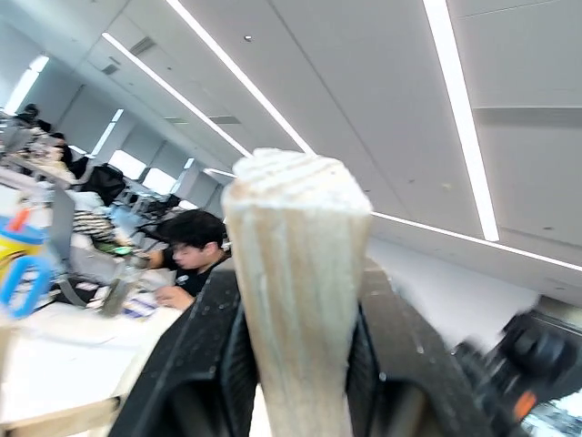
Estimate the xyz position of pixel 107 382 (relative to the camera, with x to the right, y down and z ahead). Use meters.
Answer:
(-0.350, 0.267, 0.510)

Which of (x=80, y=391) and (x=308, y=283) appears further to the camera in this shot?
(x=80, y=391)

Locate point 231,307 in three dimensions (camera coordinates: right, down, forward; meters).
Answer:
(-0.015, 0.015, 0.062)

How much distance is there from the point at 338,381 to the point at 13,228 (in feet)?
1.771

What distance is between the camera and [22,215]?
0.402 m

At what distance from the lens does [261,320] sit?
0.061 meters

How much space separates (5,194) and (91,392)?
1088mm

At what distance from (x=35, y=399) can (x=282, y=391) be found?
0.536 metres

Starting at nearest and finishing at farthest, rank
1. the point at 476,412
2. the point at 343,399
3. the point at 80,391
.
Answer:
the point at 476,412 → the point at 343,399 → the point at 80,391

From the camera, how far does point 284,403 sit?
7.2cm

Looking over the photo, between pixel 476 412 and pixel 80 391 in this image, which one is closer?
pixel 476 412

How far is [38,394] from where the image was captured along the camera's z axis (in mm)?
407

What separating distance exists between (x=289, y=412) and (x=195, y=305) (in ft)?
0.129

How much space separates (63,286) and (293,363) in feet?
2.661

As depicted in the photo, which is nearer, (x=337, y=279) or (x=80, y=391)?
(x=337, y=279)

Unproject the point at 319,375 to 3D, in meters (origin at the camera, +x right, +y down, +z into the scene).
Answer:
(0.006, 0.033, 0.067)

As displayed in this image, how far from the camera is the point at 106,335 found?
641 millimetres

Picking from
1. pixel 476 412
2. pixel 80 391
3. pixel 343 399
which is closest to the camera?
pixel 476 412

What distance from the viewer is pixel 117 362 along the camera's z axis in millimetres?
575

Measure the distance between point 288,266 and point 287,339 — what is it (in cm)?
1.8

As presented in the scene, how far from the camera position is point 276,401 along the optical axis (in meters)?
0.072

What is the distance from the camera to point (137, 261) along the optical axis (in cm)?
72.8

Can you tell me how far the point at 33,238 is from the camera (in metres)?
0.414
